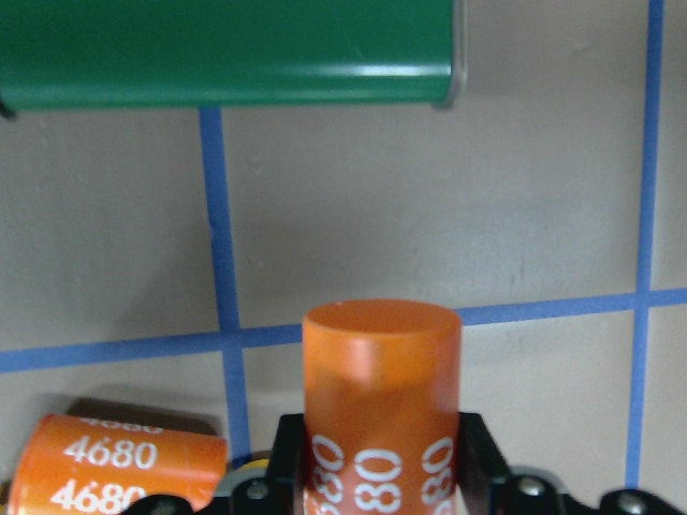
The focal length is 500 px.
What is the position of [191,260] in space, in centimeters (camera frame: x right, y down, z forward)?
(-7.8, 0.2, 24.6)

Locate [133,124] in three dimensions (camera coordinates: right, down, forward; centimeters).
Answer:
(-10.1, -6.2, 23.3)

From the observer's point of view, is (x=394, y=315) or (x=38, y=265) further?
(x=38, y=265)

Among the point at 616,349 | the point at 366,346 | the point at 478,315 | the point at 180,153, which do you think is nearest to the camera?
the point at 366,346

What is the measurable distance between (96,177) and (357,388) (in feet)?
0.589

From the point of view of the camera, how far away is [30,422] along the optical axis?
0.251 meters

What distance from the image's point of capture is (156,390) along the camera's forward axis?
0.260m

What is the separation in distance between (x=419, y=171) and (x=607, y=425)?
215mm

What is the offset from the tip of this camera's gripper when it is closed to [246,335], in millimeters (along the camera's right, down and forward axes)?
(-66, -17, 102)

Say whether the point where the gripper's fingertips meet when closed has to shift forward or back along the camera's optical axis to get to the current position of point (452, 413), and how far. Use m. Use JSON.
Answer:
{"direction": "back", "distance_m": 0.023}

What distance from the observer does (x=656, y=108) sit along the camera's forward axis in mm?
301

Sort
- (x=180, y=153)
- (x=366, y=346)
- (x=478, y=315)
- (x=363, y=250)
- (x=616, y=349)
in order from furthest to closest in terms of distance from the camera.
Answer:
(x=616, y=349) → (x=478, y=315) → (x=363, y=250) → (x=180, y=153) → (x=366, y=346)

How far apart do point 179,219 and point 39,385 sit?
0.367ft

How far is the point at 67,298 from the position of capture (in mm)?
245

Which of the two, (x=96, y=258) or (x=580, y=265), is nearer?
(x=96, y=258)

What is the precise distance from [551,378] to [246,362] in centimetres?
18.9

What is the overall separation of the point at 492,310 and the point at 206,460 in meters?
0.177

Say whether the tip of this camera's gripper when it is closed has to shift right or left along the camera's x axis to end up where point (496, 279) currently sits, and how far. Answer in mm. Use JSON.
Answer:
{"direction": "right", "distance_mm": 76}

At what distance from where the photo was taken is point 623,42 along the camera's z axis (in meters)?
0.291

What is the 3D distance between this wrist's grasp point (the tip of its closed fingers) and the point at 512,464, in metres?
0.196

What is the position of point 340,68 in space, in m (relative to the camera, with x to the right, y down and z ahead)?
(-0.003, -0.072, 0.190)

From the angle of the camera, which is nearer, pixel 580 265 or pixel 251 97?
pixel 251 97

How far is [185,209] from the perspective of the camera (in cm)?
24.0

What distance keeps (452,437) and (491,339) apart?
170 mm

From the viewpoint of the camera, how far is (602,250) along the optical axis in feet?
1.009

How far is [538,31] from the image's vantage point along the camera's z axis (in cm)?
27.8

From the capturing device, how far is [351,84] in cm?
19.2
